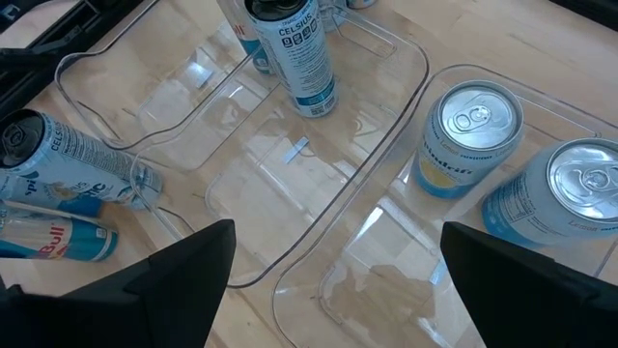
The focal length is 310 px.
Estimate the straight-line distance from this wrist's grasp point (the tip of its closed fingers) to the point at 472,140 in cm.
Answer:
15.1

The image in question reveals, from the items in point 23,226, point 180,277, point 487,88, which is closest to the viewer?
point 180,277

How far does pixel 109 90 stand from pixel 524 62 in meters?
0.562

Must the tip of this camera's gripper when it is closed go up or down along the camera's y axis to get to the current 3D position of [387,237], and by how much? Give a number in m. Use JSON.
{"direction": "down", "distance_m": 0.045}

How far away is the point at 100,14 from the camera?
0.498 metres

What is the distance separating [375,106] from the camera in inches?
14.66

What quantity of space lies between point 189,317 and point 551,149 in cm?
23.3

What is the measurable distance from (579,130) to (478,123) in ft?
0.628

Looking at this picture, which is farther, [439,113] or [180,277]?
[439,113]

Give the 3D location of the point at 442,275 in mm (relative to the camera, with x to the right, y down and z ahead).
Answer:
(130, 97, 304)

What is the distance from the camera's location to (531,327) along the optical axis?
6.9 centimetres

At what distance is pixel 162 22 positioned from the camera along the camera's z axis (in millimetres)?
493

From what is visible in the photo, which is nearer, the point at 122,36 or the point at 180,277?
the point at 180,277

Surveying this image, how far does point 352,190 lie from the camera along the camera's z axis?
1.139ft

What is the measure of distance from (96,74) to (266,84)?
0.292 m

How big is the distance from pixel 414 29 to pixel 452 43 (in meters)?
0.050

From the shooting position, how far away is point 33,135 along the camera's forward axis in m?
0.257

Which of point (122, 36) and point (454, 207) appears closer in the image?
point (454, 207)

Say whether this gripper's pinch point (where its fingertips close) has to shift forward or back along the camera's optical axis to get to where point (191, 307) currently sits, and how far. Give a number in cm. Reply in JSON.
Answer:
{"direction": "back", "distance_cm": 3.3}

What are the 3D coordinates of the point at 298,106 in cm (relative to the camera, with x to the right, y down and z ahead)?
(-1.3, -7.9, 35.8)

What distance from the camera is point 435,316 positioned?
294 millimetres

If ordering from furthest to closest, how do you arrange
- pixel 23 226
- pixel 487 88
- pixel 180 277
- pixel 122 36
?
pixel 122 36 > pixel 23 226 > pixel 487 88 > pixel 180 277

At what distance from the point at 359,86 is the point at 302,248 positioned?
0.207 meters

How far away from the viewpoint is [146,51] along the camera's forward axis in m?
0.479

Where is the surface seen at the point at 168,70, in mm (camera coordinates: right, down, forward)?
(-209, -156, 458)

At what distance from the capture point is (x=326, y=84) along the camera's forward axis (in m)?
0.326

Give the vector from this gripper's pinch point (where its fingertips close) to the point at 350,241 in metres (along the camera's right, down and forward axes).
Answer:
(0.032, 0.051, 0.223)
